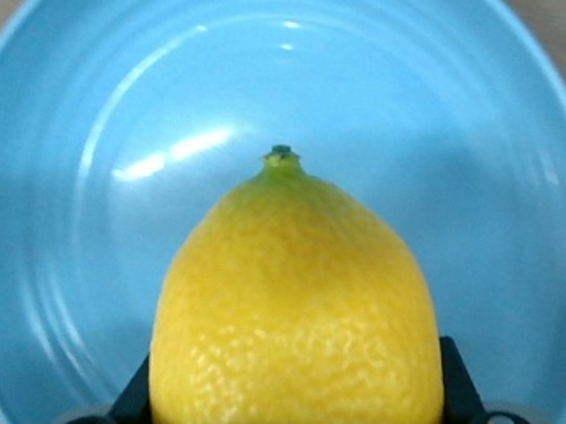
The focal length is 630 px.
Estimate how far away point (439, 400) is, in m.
0.119
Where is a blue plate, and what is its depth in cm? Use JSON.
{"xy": [220, 31], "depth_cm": 19.2}
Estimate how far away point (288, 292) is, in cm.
11.4
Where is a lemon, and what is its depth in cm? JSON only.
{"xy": [296, 356], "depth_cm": 11.0}
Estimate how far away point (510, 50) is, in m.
0.167
